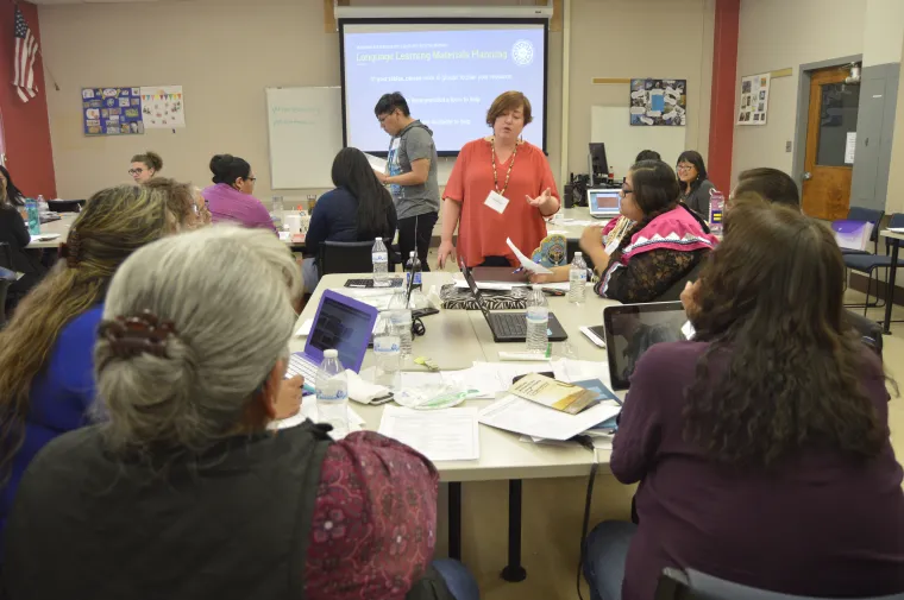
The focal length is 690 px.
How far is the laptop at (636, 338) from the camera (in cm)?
186.5
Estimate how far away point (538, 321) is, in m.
2.262
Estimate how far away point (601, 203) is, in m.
5.719
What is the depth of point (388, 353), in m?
2.031
